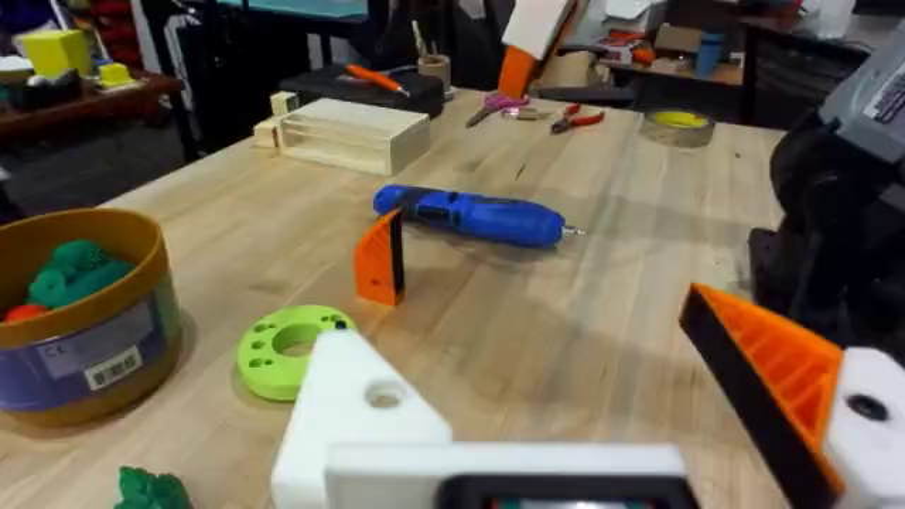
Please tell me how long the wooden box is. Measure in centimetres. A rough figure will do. That's around 21 cm.
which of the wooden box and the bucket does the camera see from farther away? Looks like the wooden box.
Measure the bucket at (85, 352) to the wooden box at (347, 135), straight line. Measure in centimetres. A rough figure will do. 45 cm or so.
